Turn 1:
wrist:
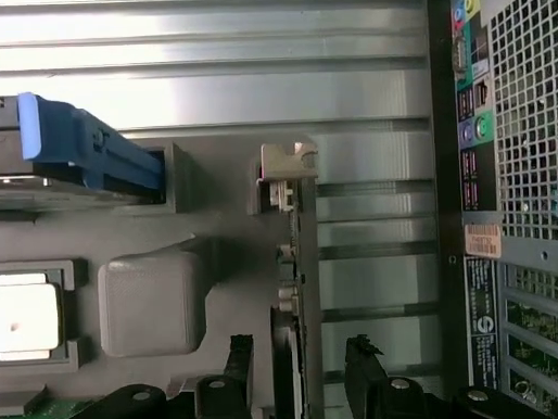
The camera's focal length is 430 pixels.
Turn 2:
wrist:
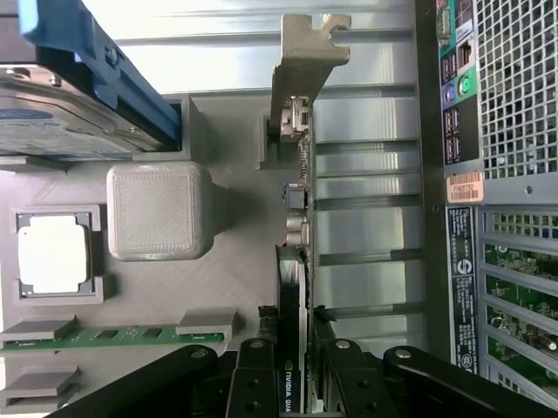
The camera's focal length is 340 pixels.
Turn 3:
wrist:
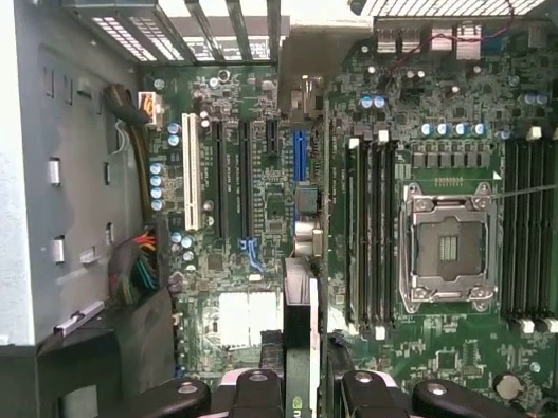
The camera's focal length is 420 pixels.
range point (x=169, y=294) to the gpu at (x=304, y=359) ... 0.22 m
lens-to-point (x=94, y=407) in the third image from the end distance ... 0.09 m
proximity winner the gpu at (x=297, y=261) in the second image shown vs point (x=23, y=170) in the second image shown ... the gpu at (x=297, y=261) in the second image shown
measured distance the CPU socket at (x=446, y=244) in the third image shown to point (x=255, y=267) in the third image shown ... 0.15 m
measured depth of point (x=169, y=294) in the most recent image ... 0.32 m
